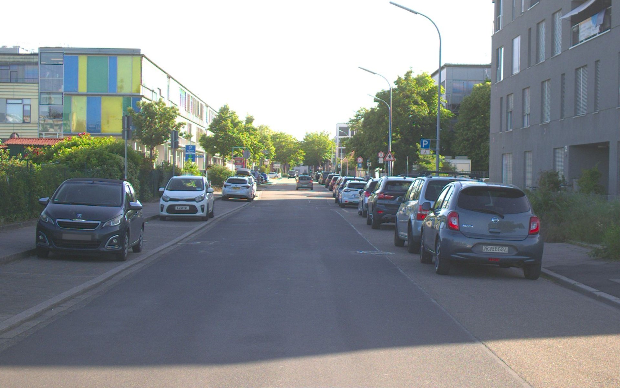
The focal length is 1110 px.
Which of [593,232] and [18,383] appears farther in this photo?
[593,232]

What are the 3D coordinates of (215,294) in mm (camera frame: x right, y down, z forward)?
(-1184, 1328, 14221)

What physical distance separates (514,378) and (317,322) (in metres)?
3.25

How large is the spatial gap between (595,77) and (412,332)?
47.1 m

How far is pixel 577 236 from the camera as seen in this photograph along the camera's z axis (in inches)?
989

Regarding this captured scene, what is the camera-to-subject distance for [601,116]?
2102 inches

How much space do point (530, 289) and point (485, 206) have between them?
5.72ft

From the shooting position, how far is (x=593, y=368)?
919 centimetres

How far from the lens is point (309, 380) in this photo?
329 inches

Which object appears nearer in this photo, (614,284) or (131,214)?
(614,284)

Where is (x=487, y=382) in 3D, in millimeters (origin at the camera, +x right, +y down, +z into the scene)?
(1366, 1459, 8435)

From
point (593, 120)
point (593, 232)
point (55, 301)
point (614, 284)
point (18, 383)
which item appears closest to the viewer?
point (18, 383)

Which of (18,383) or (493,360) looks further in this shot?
(493,360)

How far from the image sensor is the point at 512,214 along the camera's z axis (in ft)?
57.3

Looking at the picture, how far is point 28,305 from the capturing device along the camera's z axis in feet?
41.8

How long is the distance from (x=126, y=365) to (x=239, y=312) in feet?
11.5

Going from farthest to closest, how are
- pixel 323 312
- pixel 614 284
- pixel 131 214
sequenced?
pixel 131 214 > pixel 614 284 > pixel 323 312

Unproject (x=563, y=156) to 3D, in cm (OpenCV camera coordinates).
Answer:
(1417, -182, 6125)

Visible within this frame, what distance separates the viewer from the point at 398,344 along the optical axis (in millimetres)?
10131

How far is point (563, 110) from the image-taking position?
201 feet

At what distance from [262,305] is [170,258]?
8.17 meters

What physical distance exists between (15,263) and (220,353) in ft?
30.8

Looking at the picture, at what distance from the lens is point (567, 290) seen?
1647cm
